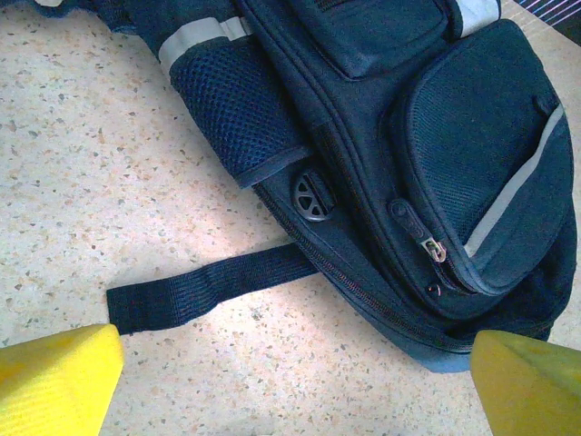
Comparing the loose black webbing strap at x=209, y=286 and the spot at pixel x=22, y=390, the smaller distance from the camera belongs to the spot at pixel x=22, y=390.
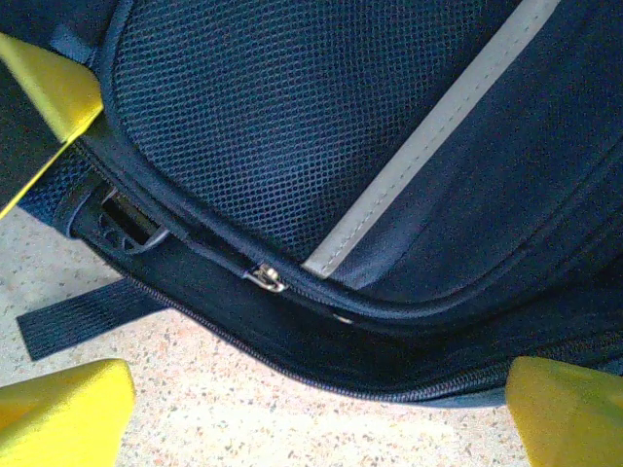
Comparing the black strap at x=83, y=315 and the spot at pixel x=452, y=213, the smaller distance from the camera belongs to the spot at pixel x=452, y=213.
